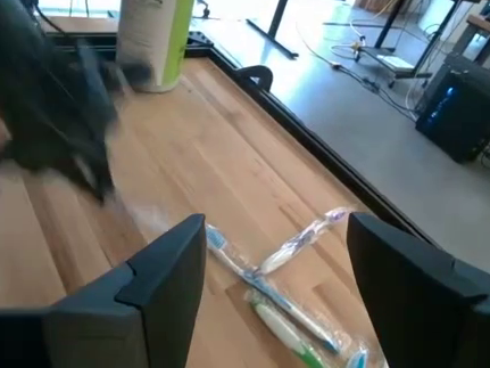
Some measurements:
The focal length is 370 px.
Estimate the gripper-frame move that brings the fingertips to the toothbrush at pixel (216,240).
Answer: Left: 0.046 meters; down: 0.169 meters; forward: 0.255 meters.
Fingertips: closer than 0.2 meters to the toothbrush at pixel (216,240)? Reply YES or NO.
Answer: NO.
